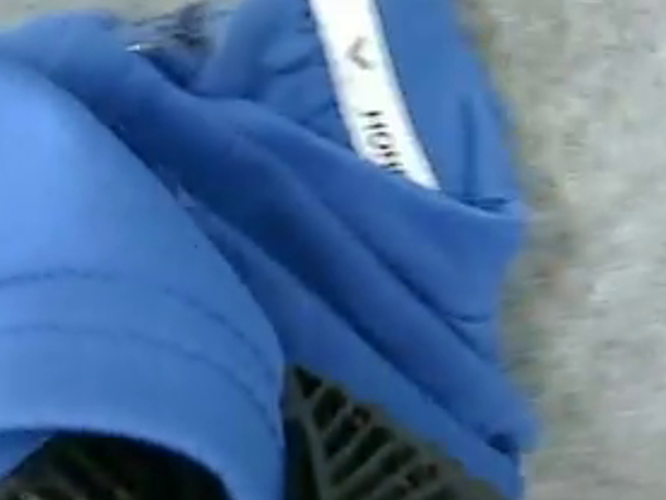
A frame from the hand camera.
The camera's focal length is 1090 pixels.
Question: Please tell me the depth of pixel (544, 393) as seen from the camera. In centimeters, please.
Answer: Around 21.7 cm.

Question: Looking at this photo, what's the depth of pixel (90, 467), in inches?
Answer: Around 4.1 in.

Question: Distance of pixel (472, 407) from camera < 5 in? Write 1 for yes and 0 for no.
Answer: 0

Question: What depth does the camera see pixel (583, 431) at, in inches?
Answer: Around 8.6 in.

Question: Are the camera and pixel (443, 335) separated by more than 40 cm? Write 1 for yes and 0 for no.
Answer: 0

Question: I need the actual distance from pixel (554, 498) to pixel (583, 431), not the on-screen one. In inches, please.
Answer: Around 0.6 in.

